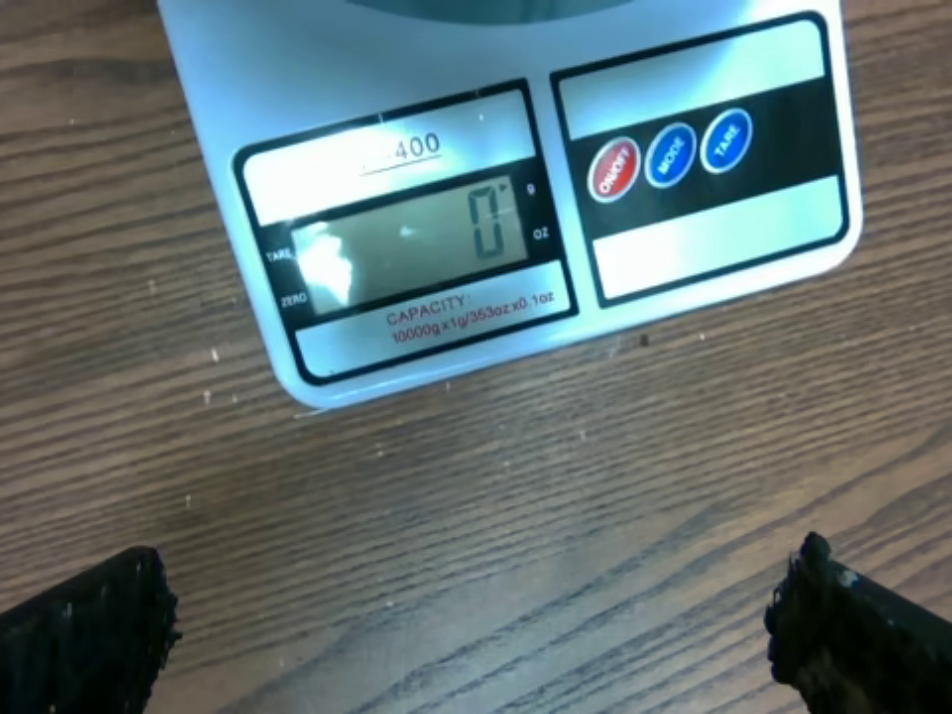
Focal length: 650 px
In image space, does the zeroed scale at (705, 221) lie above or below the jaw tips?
The zeroed scale at (705, 221) appears above the jaw tips in the frame.
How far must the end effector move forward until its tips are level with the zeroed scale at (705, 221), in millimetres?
In the pointing direction, the distance still to close between the jaws and the zeroed scale at (705, 221) is 85 millimetres.
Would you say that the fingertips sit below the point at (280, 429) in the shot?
Yes.
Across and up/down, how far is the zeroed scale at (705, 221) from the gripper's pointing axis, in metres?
The sideways and vertical offset from the gripper's axis to the zeroed scale at (705, 221) is 0.054 metres to the right and 0.033 metres up.
